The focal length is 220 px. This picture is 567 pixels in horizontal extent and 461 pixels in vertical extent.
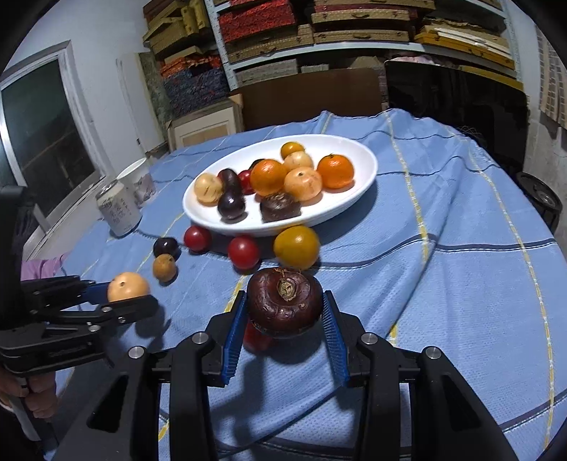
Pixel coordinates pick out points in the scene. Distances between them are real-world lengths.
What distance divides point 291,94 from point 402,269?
49.97 inches

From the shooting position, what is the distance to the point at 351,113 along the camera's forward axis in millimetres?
1074

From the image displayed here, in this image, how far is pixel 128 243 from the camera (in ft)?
0.965

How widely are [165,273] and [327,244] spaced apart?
0.535 feet

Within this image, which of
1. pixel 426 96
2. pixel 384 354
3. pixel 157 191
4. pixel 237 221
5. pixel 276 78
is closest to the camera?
pixel 384 354

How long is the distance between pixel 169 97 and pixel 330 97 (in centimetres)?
123.9

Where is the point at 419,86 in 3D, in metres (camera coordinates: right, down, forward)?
(1.945, -2.123, 2.232)

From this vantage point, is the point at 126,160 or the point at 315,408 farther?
the point at 126,160

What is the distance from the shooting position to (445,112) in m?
1.919

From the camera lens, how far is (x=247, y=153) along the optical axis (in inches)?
14.54

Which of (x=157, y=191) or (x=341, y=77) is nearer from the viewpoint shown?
(x=157, y=191)

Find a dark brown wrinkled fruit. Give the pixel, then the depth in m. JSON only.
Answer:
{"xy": [285, 306], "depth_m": 0.105}

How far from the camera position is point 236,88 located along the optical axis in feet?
3.868

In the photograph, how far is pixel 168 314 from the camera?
0.578 feet

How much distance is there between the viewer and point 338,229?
8.46 inches

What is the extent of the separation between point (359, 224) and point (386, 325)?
117mm

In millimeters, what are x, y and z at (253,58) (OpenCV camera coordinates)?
(-184, -1034, 1020)

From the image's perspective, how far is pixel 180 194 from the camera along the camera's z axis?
14.64 inches
